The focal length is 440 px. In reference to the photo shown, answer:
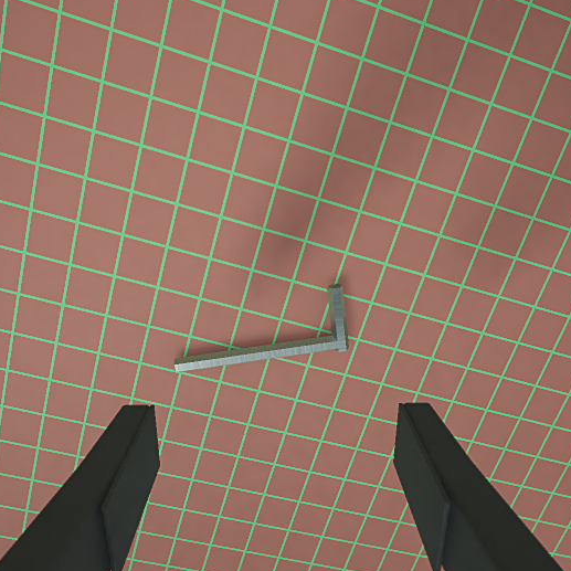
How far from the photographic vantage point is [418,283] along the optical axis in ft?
0.536

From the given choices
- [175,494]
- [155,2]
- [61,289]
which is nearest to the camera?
[155,2]

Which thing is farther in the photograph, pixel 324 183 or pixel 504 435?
pixel 504 435

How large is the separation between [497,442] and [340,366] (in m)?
0.078

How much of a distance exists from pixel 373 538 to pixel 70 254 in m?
0.174

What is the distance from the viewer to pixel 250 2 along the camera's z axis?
135mm

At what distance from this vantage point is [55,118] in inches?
5.55

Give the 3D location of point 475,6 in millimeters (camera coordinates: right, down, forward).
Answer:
(60, -89, 139)

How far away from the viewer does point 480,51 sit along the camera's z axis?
14.2cm

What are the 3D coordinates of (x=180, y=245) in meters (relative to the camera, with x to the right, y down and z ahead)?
(-0.037, -0.014, 0.155)

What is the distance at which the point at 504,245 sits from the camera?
0.161 m

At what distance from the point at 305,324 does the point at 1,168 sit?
116 millimetres

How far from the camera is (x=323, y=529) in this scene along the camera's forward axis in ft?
0.632

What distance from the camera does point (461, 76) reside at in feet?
0.473

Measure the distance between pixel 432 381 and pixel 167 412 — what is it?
106mm

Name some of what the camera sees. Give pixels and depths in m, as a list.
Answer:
- hex key [281, 348]: 0.162 m

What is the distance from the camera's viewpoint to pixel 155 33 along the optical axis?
136mm

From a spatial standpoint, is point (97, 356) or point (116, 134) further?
point (97, 356)
